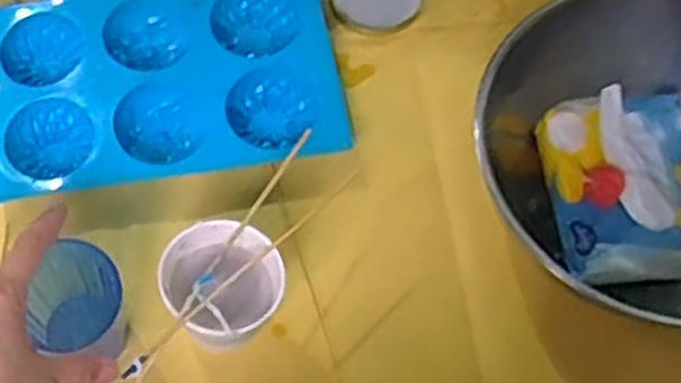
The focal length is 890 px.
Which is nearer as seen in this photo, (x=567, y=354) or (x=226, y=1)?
(x=567, y=354)

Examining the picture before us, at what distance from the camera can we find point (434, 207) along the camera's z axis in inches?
25.95

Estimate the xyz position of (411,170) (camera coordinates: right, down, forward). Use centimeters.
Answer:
(4.9, -1.5, 67.0)

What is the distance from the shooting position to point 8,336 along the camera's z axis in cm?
42.7

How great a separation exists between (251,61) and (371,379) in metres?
0.245

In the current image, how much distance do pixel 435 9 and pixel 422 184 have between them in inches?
5.84

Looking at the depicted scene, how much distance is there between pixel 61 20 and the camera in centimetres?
65.7

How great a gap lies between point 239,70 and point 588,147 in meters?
0.246

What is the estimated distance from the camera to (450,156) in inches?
26.55

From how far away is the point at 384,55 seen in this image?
705 millimetres

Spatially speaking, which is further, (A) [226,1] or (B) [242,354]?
(A) [226,1]

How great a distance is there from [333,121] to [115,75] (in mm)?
163

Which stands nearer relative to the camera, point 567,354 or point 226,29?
point 567,354

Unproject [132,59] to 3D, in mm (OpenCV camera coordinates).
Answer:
(-159, -101, 671)

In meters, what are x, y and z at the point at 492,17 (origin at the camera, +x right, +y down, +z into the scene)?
(0.114, -0.134, 0.728)

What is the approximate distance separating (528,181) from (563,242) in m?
0.062

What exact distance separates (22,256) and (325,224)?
0.793ft

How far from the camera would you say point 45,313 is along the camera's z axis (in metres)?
0.584

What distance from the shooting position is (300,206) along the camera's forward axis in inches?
25.53

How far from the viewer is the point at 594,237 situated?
61.8 cm

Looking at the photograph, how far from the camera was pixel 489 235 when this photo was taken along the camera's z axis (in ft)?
2.128
